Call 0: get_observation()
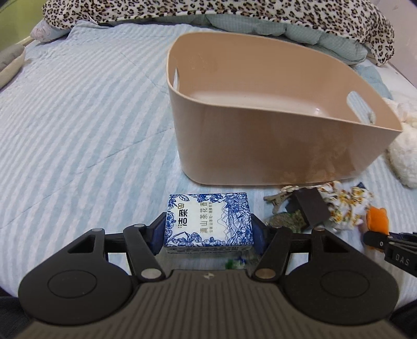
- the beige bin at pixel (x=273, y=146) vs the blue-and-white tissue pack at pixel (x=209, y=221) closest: the blue-and-white tissue pack
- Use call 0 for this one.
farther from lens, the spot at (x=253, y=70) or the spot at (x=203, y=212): the spot at (x=253, y=70)
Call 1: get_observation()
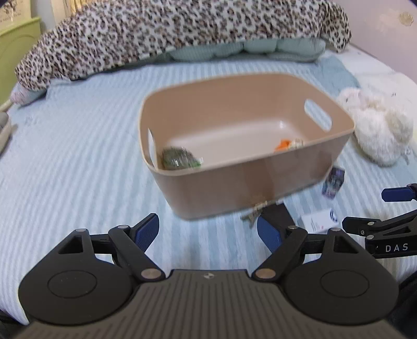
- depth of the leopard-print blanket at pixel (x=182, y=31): 55.1 cm
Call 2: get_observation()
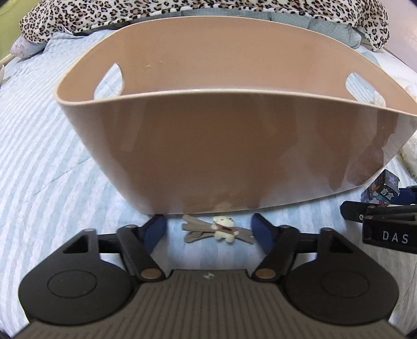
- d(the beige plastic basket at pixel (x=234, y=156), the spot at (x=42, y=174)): 21.5 cm
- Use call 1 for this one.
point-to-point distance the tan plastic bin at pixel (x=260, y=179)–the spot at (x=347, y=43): 90.5 cm
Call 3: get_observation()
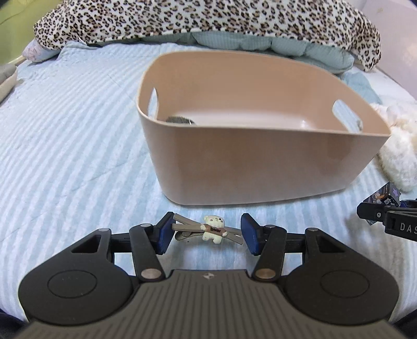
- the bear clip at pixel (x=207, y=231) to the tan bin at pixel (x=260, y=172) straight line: 6.6 cm
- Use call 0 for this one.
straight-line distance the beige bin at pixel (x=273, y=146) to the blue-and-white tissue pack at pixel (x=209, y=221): 7.9 cm
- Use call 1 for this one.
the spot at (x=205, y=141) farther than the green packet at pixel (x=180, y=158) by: 6.4 cm
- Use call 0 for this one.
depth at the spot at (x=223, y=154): 16.1 cm
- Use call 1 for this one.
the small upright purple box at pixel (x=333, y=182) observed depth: 25.0 cm
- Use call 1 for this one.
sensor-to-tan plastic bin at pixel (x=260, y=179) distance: 21.5 cm
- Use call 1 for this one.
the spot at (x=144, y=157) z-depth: 19.1 cm
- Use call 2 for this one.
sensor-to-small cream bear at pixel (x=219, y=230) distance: 14.3 cm
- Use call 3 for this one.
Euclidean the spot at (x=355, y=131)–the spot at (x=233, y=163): 38.8 cm
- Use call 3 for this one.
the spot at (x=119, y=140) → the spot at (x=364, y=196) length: 38.8 cm
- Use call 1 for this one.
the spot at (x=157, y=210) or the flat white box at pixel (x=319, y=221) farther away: the spot at (x=157, y=210)
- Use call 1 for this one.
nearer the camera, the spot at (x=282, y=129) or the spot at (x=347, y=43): the spot at (x=282, y=129)
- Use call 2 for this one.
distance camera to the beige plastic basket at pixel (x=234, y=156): 8.7 cm
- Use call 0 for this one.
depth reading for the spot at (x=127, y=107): 27.0 cm
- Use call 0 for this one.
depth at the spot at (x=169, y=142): 24.1 cm
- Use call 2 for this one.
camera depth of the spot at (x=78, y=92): 9.0 cm
